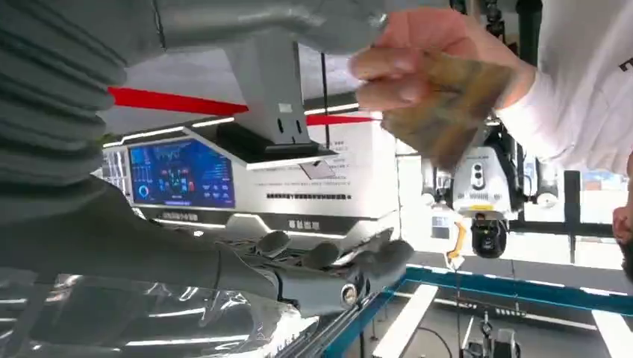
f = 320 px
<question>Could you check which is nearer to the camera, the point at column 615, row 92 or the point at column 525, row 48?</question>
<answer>The point at column 615, row 92</answer>
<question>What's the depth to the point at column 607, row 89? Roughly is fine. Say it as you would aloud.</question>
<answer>Fifty-eight centimetres</answer>
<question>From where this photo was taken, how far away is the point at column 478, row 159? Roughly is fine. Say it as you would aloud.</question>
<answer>One hundred sixty-four centimetres</answer>
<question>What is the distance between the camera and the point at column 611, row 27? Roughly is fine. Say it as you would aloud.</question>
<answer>Fifty-five centimetres</answer>
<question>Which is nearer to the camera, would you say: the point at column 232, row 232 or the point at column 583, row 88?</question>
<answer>The point at column 583, row 88</answer>
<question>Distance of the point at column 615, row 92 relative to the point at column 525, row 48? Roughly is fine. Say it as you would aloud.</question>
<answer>Forty-one centimetres</answer>
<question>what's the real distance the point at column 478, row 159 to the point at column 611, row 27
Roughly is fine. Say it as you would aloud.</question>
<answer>One hundred fifteen centimetres</answer>
